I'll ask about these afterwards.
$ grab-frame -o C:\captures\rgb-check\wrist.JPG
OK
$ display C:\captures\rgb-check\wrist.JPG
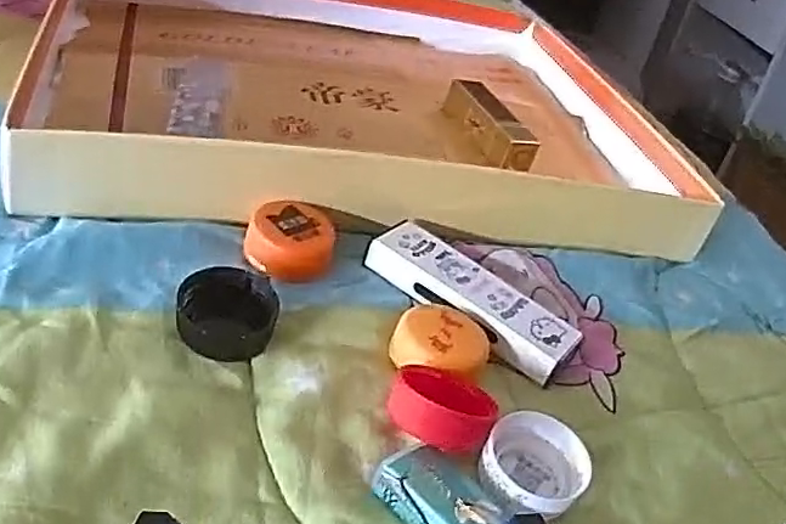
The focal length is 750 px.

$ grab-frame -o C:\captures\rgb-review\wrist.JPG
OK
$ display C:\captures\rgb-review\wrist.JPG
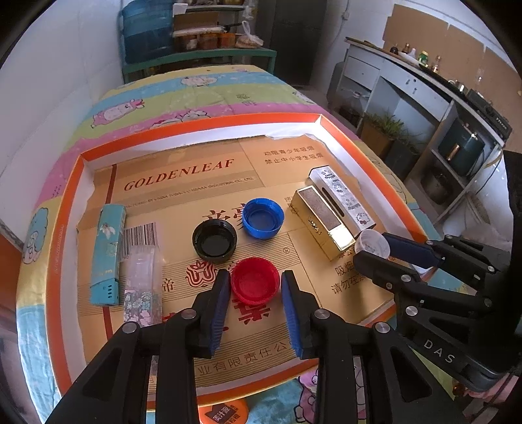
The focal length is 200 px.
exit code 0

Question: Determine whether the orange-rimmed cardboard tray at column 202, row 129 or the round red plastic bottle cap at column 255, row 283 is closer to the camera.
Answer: The round red plastic bottle cap.

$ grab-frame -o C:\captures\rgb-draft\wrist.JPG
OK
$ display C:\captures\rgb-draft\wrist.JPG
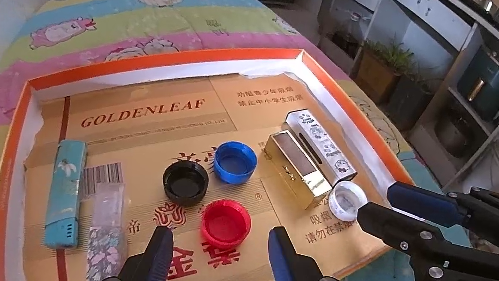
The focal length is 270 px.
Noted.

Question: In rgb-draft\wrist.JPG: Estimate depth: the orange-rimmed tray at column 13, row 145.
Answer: 0.157m.

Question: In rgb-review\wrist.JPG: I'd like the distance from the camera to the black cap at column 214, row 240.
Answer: 0.139m.

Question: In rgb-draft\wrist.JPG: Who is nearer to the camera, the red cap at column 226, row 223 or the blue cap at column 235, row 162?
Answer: The red cap.

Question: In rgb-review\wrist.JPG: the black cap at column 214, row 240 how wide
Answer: 0.031m.

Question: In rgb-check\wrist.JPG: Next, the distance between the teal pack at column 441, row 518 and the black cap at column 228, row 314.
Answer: 0.088m.

